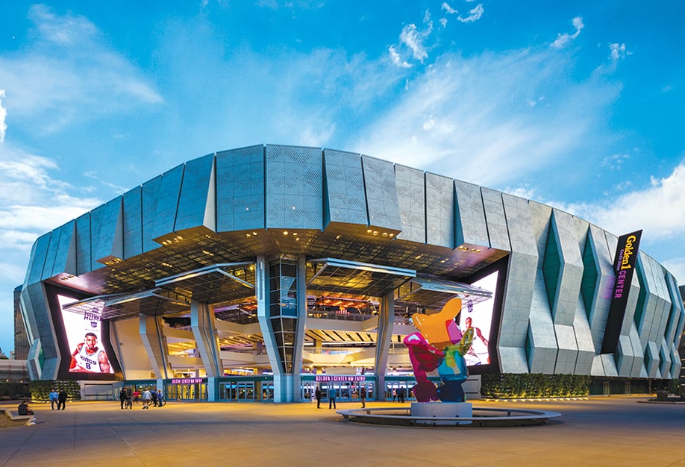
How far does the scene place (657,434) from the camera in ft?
66.3

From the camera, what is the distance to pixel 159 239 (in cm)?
4644

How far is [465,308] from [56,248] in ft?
152

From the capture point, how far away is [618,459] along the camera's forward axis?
1384 centimetres

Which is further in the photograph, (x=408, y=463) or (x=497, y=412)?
(x=497, y=412)

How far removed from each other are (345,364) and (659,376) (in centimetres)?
4484

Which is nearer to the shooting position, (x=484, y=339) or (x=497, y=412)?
(x=497, y=412)

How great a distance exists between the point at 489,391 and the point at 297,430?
118 feet

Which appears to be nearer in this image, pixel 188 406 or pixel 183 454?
pixel 183 454

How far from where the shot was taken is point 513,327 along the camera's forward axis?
55923 mm

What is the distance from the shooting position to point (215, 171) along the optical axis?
44965 millimetres

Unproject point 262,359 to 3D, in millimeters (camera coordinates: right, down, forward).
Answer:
(-11411, 17988, 78285)

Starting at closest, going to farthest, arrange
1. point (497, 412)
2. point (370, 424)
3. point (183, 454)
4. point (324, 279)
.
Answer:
point (183, 454) < point (370, 424) < point (497, 412) < point (324, 279)

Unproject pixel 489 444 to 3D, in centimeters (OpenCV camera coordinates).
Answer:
(442, 635, 1658)

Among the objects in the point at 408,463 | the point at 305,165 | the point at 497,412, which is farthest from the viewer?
the point at 305,165

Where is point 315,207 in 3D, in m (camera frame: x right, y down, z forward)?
(-2.15, -2.03, 43.52)

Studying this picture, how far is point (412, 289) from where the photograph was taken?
56.8 metres

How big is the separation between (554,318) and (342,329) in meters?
24.4

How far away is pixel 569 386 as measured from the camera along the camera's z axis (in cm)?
5764

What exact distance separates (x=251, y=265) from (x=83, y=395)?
111ft

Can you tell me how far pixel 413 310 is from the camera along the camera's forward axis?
229 ft

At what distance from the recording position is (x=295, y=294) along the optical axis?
4982 centimetres

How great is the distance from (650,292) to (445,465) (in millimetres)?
73154
